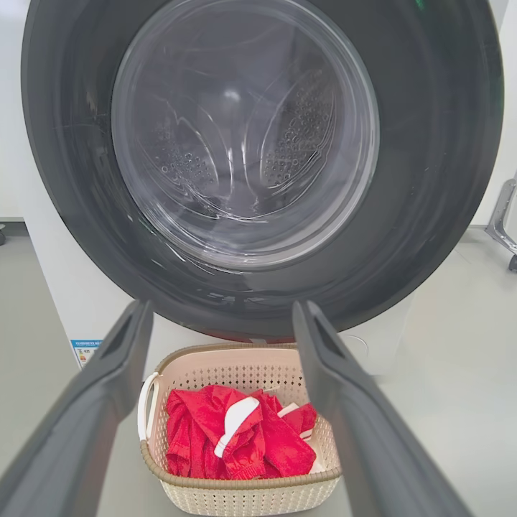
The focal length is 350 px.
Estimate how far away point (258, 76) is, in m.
0.401
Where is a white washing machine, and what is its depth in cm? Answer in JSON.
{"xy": [250, 138], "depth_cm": 44.5}
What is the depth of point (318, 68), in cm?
38.2
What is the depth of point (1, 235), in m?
1.157
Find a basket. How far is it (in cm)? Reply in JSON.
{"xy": [244, 367], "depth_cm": 57.6}
